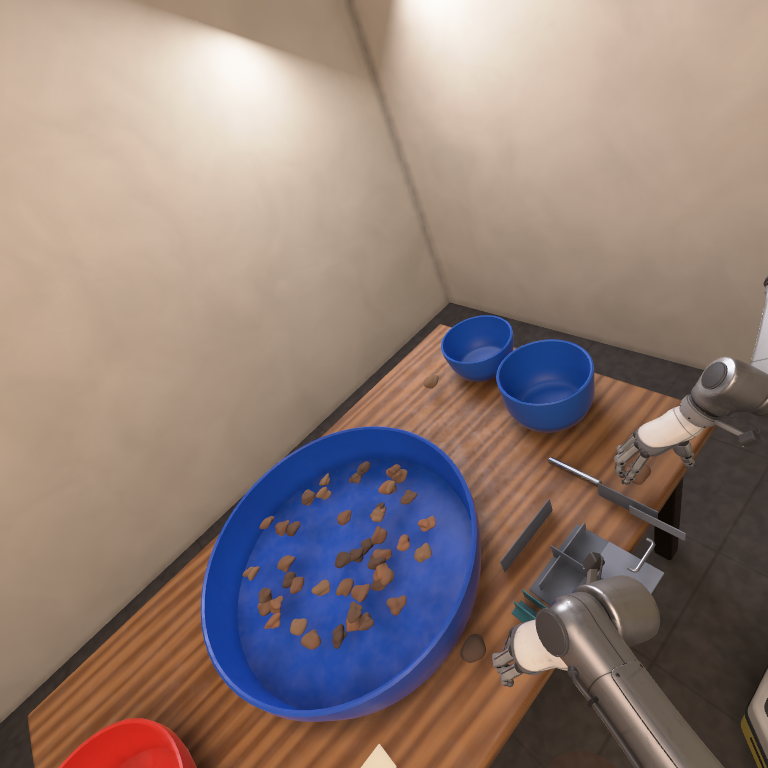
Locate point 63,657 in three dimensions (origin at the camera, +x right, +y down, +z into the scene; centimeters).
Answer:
(-155.0, 132.3, 229.1)

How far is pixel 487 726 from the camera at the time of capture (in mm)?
927

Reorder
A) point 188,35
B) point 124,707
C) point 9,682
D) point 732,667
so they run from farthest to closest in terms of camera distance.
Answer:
point 9,682 → point 188,35 → point 732,667 → point 124,707

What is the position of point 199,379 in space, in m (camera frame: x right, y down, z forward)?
(-0.889, -0.022, 2.283)

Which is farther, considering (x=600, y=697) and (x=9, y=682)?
(x=9, y=682)

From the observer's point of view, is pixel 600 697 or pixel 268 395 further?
pixel 268 395

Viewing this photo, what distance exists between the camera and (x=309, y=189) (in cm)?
233.5

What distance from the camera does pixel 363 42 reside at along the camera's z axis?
2266 mm

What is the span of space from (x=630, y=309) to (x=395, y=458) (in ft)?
4.81

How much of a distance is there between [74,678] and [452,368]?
1448 mm

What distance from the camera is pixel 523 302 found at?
2720 mm

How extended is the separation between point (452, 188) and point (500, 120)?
50.5 centimetres

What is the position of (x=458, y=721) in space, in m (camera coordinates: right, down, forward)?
(0.149, 0.677, 0.950)

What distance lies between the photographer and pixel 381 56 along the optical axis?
2.25 m

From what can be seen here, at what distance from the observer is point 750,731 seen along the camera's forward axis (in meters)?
1.21

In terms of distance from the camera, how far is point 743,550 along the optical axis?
1.61 m

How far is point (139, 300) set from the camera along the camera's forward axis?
200.3 centimetres

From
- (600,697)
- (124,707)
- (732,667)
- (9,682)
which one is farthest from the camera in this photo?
(9,682)

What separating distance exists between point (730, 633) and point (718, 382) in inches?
45.51

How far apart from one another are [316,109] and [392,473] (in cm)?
182.4

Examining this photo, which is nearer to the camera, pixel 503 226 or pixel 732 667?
pixel 732 667

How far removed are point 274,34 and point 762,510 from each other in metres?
2.66

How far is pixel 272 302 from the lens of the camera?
7.878 feet
